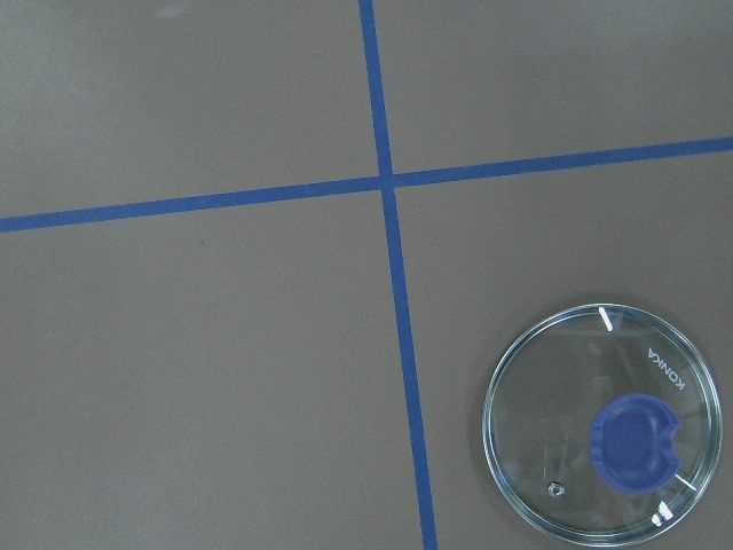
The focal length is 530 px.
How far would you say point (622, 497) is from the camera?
387 mm

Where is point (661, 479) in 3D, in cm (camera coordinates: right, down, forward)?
(18.9, 13.0, 33.9)

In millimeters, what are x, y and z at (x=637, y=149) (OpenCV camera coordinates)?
(203, -96, 398)

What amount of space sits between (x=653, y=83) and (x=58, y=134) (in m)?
0.446

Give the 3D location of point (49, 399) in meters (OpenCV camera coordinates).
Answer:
(-0.231, 0.089, 0.387)

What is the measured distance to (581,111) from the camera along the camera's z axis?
0.398m

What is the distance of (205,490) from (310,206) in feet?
0.726

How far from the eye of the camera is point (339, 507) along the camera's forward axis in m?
0.388

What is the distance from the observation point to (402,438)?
390 mm

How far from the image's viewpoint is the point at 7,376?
0.387m

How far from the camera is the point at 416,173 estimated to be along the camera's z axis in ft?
1.297

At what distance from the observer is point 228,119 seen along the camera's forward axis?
394mm

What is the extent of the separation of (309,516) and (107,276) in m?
0.229

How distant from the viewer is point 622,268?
0.396 meters

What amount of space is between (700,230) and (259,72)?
1.149ft

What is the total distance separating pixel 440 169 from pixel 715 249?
0.705ft

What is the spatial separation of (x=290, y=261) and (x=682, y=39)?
13.40 inches

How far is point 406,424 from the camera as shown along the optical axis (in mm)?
390
